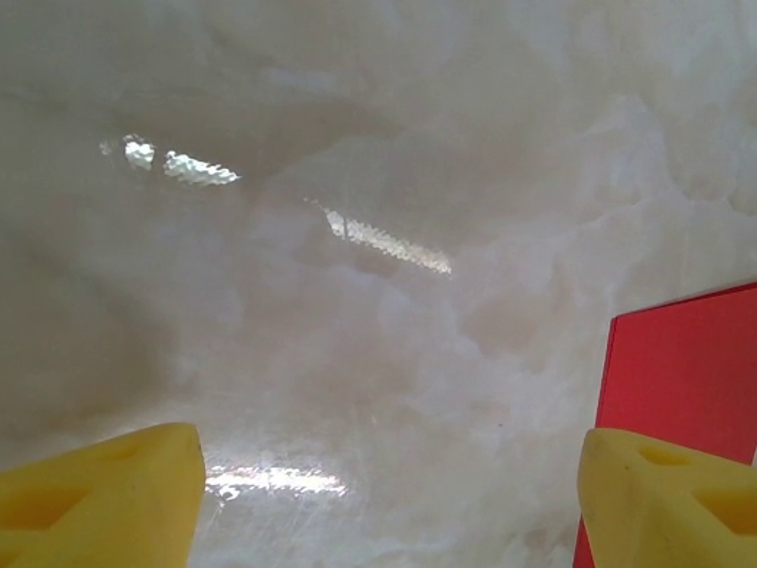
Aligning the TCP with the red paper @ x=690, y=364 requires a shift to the right.
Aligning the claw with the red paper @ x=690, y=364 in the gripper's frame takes 100 millimetres to the right and 47 millimetres down.
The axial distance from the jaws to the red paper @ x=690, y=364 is 85 millimetres.
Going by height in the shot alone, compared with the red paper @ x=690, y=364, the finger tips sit lower.
